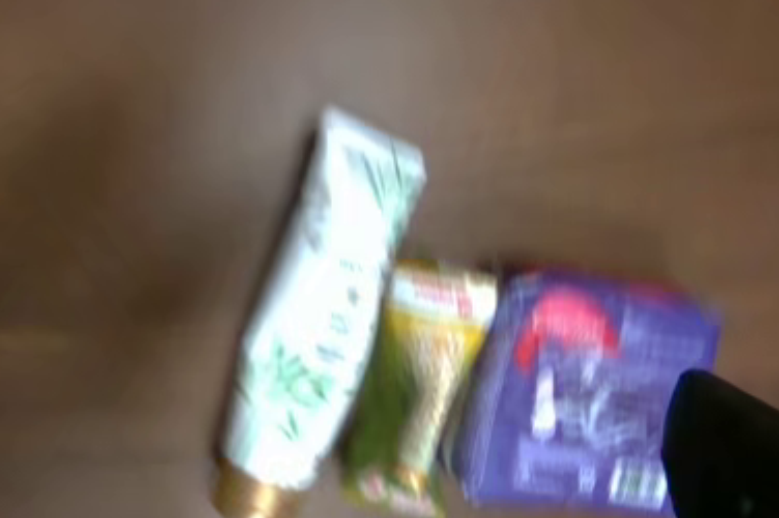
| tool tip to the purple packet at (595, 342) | 30.6 centimetres |
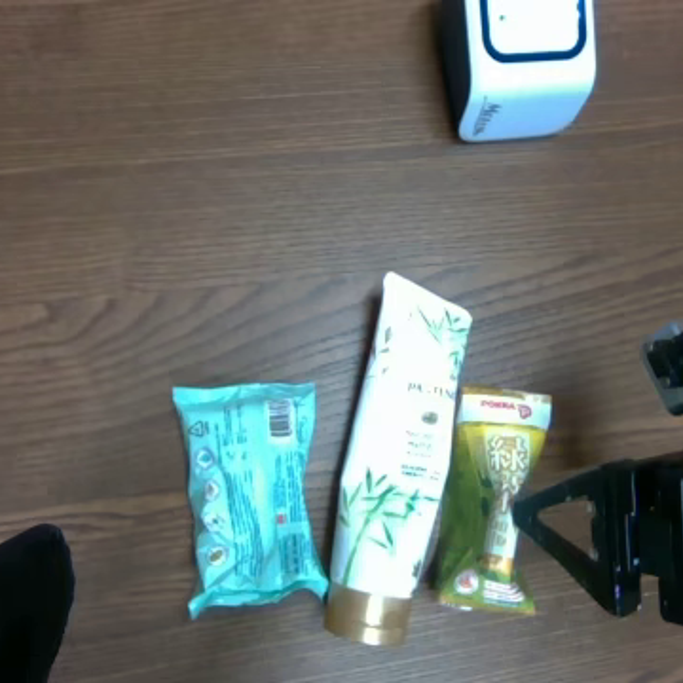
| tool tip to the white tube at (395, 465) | 27.2 centimetres |
